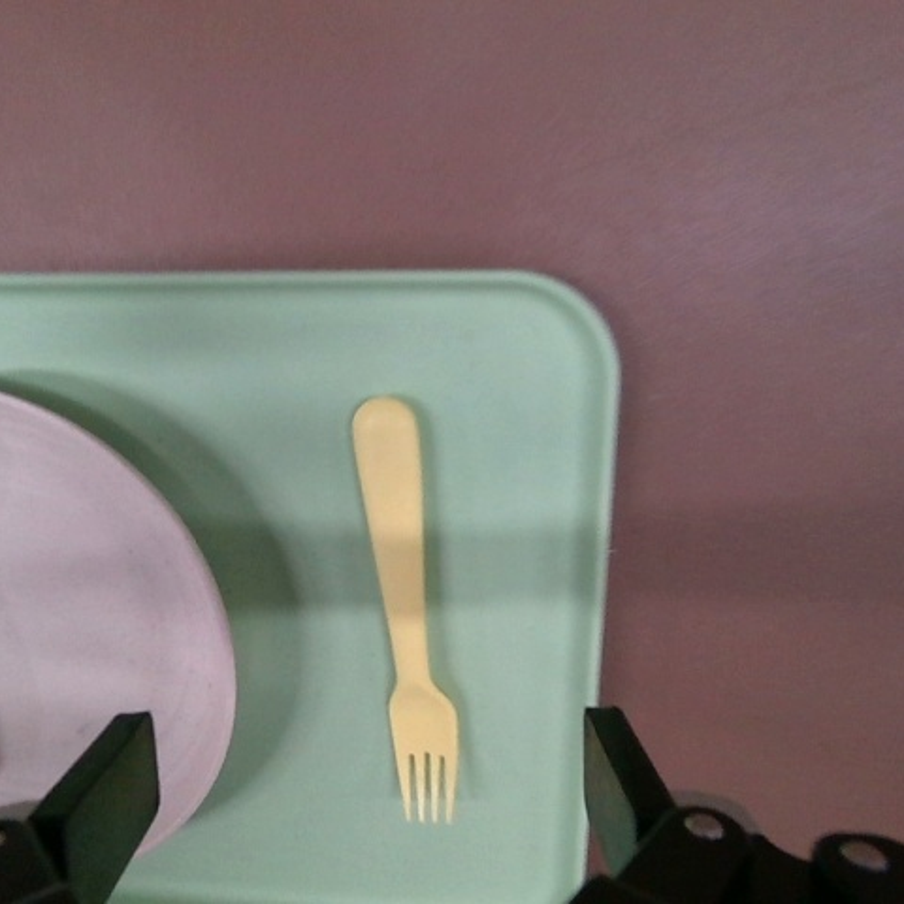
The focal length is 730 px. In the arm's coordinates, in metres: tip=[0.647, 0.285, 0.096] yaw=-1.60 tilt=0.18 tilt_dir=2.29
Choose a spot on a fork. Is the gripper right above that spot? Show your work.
Fork: pixel (400, 584)
Going straight down, the gripper lands at: (422, 559)
Gap right in the picture ≈ -0.008 m
Gap up in the picture ≈ -0.010 m
Picture right, in the arm's axes = (cos(yaw), sin(yaw)) = (cos(-1.60), sin(-1.60)) = (-0.029, -1.000)
Picture up, in the arm's axes = (-sin(yaw), cos(yaw)) = (1.000, -0.029)
Move = gap right × picture right + gap up × picture up = -0.008 × (-0.029, -1.000) + (-0.010) × (1.000, -0.029) = (-0.010, 0.008) m
New position = tip + move = (0.647, 0.285) + (-0.010, 0.008) = (0.637, 0.293) m
Length of the move = √((-0.010)² + 0.008²) = 0.013 m
Lined up (within 0.02 m)? 0.013 < 0.02, so yes
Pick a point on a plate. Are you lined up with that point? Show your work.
Plate: pixel (57, 624)
Going straight down, the gripper lands at: (422, 559)
Gap right in the picture ≈ -0.142 m
Gap up in the picture ≈ -0.032 m
Picture right, in the arm's axes = (cos(yaw), sin(yaw)) = (cos(-1.60), sin(-1.60)) = (-0.029, -1.000)
Picture up, in the arm's axes = (-sin(yaw), cos(yaw)) = (1.000, -0.029)
Move = gap right × picture right + gap up × picture up = -0.142 × (-0.029, -1.000) + (-0.032) × (1.000, -0.029) = (-0.028, 0.143) m
New position = tip + move = (0.647, 0.285) + (-0.028, 0.143) = (0.619, 0.428) m
Length of the move = √((-0.028)² + 0.143²) = 0.146 m
Lined up (within 0.02 m)? 0.146 ≥ 0.02, so no
